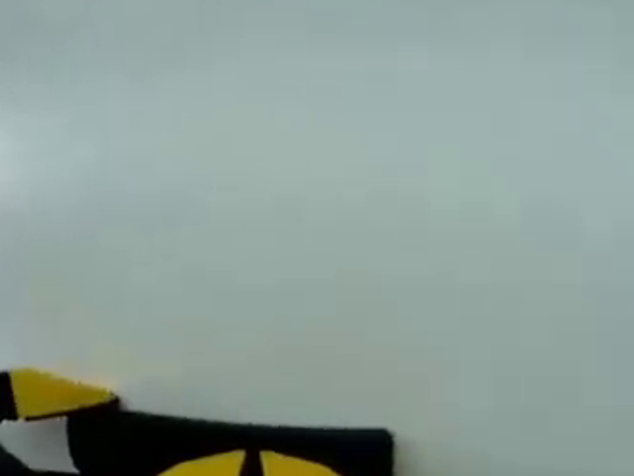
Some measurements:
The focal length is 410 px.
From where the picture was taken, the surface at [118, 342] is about 16.8 cm away.
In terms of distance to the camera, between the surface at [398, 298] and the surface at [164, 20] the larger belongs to the surface at [164, 20].
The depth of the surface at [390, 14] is 15.1 cm.
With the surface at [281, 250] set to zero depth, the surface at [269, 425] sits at -2.2 cm.
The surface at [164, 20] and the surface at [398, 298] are 18.7 cm apart.
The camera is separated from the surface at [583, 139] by 12.3 cm.
